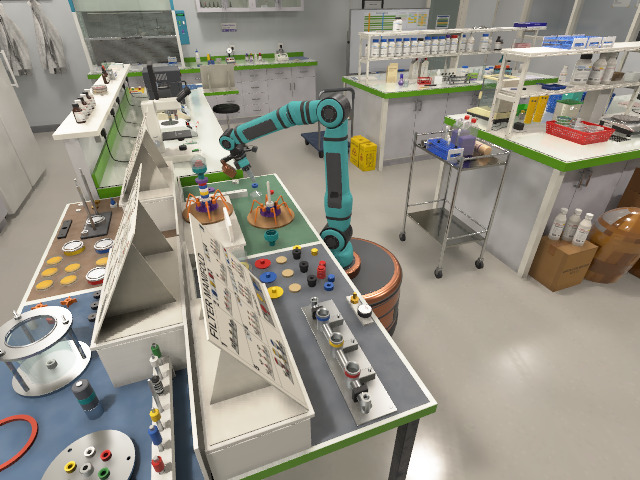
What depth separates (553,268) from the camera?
236.7 cm

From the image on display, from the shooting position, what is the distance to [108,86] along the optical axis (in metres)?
2.602

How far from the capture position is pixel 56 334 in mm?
881

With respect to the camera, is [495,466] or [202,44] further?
[202,44]

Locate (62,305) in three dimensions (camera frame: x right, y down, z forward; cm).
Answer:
(-81.9, 20.8, 117.2)

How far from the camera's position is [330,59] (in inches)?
257.65

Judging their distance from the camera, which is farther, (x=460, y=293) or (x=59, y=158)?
(x=59, y=158)

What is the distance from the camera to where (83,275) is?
130.1 cm

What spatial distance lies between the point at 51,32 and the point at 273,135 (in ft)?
10.721

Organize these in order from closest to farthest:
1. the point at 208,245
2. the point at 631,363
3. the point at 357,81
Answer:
the point at 208,245 < the point at 631,363 < the point at 357,81

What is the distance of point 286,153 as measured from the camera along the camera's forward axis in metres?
4.705

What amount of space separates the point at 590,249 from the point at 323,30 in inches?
221.00

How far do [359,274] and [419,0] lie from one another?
6654 mm

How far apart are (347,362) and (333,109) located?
3.206 ft

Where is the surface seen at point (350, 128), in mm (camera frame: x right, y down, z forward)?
(389, -1422, 4696)

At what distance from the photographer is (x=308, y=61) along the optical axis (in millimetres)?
5763

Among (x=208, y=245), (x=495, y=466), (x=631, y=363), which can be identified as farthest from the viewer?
(x=631, y=363)

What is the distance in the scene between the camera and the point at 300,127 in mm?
5695

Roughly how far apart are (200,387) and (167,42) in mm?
6047

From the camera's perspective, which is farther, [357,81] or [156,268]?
[357,81]

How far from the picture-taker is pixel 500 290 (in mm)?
2428

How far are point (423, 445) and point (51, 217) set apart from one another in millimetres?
3531

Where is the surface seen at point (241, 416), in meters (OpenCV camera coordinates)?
(-0.153, 0.345, 0.719)
